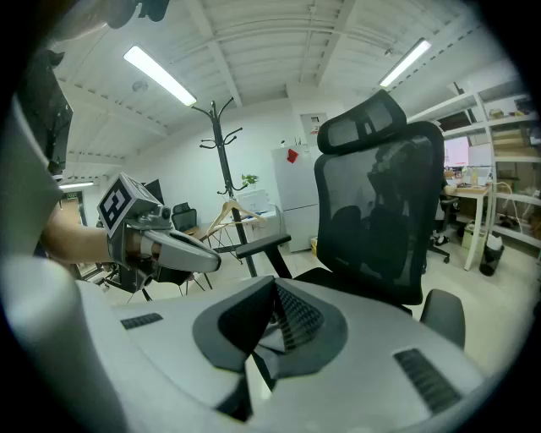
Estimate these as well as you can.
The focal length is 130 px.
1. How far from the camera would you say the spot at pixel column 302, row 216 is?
roughly 1.72 m
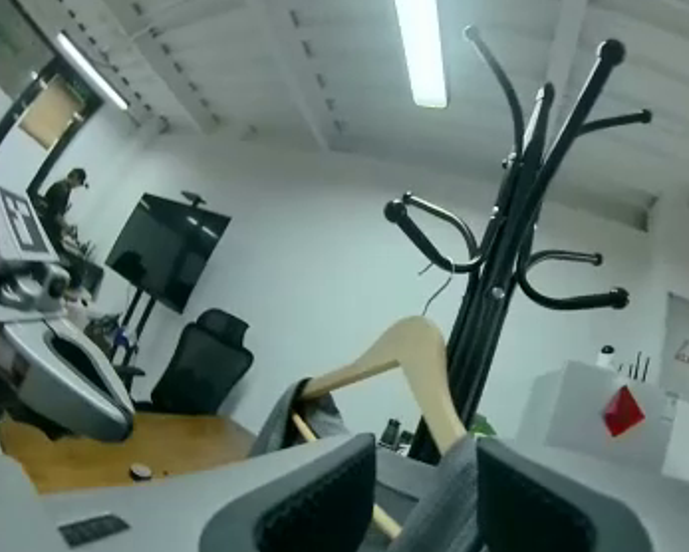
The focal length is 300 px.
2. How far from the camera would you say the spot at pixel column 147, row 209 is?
roughly 2.46 m
